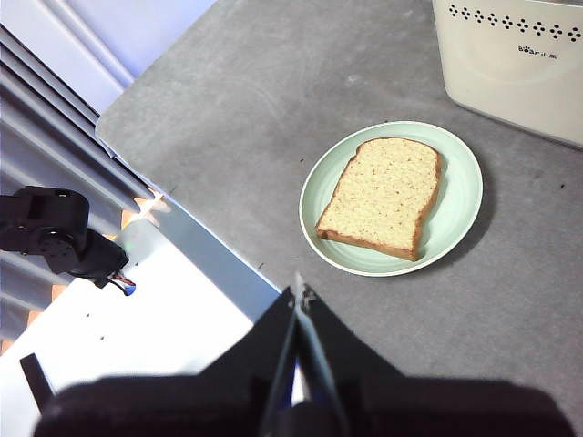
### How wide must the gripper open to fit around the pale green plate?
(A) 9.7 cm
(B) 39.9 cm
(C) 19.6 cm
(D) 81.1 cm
(C)

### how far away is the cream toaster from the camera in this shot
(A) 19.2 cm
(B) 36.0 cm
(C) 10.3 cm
(B)

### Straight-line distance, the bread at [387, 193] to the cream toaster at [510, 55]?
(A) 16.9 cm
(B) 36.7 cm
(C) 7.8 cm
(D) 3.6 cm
(A)

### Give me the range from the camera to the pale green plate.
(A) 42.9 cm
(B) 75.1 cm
(A)

